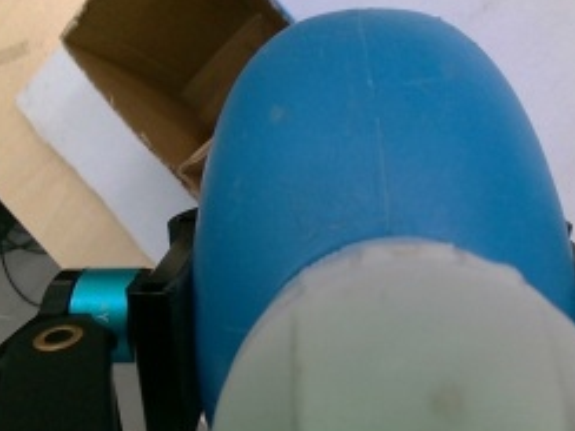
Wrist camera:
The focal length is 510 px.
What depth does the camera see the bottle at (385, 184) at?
9 centimetres.

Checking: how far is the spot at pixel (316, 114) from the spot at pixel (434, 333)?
5 centimetres.

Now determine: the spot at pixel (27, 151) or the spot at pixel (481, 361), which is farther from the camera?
The spot at pixel (27, 151).

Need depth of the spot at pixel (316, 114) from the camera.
9 centimetres.

